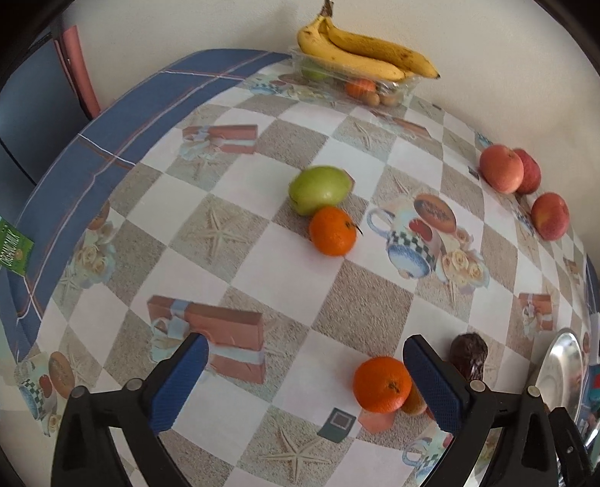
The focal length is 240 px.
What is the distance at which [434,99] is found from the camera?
1.041 feet

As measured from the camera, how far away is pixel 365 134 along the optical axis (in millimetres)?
242

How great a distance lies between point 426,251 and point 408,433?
154mm

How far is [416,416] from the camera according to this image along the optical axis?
0.409ft

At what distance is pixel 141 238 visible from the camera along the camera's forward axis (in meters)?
0.172

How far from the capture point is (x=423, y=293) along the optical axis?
170 mm

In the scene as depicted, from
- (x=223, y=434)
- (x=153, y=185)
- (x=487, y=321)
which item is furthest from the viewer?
(x=153, y=185)

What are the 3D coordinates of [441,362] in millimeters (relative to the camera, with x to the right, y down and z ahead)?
(56, 46, 72)

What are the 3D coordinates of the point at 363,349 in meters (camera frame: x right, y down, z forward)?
(0.045, 0.074, 0.148)

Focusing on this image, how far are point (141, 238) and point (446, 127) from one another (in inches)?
17.18

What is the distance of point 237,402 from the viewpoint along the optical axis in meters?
0.125

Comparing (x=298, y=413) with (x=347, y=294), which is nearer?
(x=298, y=413)

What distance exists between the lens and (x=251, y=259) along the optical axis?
0.172m

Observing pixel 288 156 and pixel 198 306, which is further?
pixel 288 156

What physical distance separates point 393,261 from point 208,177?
18.0 cm

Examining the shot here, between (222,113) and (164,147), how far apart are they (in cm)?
8.1

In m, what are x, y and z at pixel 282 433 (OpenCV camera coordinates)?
(-0.013, 0.125, 0.118)

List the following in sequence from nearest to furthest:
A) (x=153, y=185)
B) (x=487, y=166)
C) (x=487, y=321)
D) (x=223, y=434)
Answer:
1. (x=223, y=434)
2. (x=487, y=321)
3. (x=153, y=185)
4. (x=487, y=166)

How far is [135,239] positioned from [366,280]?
0.653ft

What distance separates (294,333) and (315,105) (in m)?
0.265

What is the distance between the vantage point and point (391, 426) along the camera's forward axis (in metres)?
0.121

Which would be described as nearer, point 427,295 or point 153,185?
point 427,295

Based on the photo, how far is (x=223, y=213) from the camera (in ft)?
0.614
